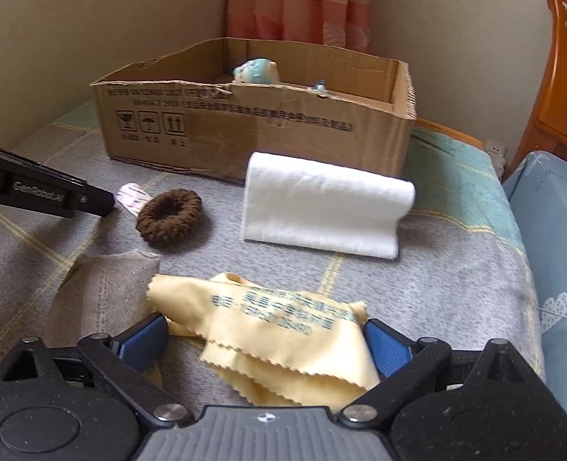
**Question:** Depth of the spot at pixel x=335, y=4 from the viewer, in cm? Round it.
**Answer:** 60 cm.

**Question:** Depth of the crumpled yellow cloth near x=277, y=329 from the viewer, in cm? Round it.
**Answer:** 12 cm.

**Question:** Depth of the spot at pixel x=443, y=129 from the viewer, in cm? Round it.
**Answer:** 38 cm.

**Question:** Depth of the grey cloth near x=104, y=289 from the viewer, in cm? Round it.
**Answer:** 15 cm.

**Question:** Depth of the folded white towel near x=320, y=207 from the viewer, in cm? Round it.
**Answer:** 18 cm.

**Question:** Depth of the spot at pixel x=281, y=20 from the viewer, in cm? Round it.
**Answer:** 63 cm.

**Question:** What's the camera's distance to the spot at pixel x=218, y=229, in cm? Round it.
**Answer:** 20 cm.

